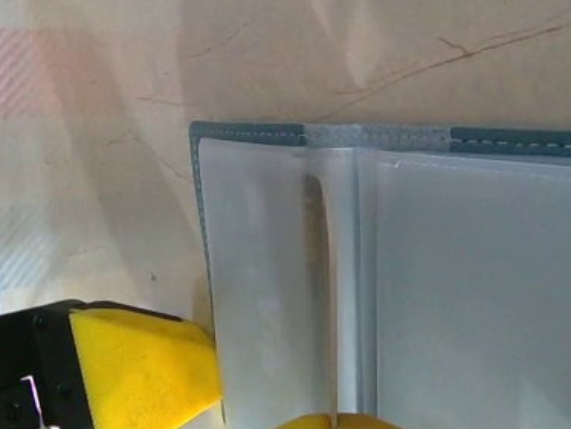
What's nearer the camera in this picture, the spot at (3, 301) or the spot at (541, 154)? The spot at (541, 154).
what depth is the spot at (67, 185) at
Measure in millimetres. Around 326 mm.
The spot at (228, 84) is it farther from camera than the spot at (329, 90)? Yes.
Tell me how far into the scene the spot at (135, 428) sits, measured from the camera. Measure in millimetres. Around 203 mm.
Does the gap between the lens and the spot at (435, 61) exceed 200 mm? No.
